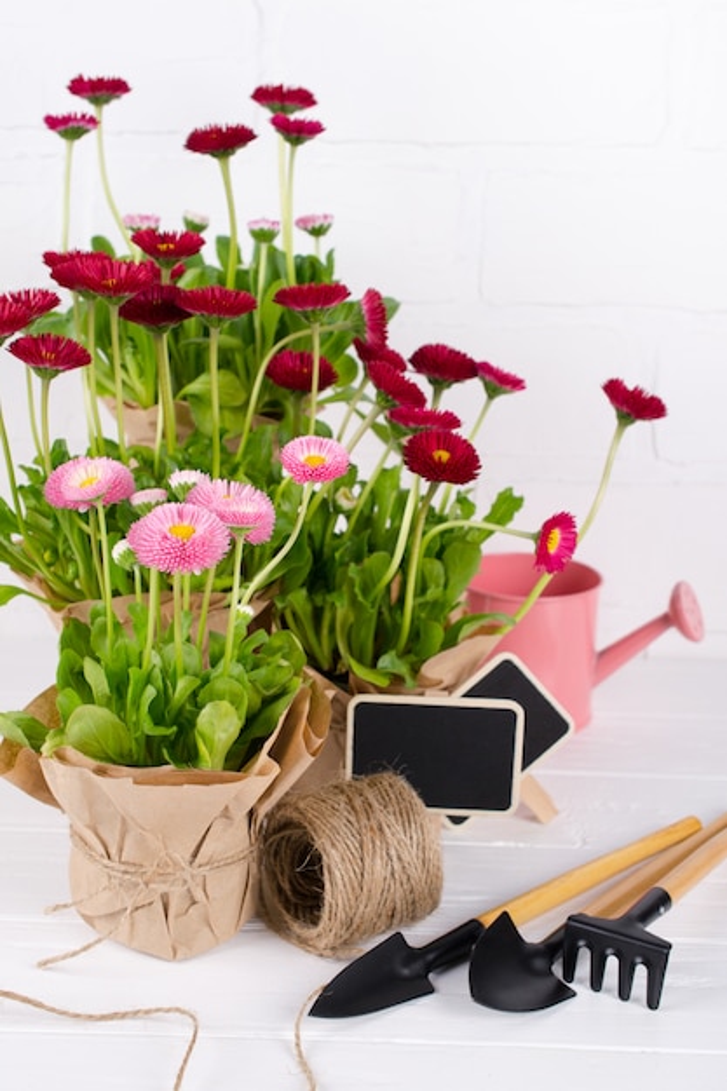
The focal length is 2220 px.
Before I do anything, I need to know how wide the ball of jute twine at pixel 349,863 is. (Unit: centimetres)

8.6

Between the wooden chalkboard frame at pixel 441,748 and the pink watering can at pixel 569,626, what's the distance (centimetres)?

17.6

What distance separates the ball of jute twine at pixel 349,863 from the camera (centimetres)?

93.6

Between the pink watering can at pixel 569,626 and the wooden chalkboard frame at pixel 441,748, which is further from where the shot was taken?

pink watering can

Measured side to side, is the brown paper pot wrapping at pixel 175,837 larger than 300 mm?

nope

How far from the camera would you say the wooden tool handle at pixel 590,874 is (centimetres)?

99.9

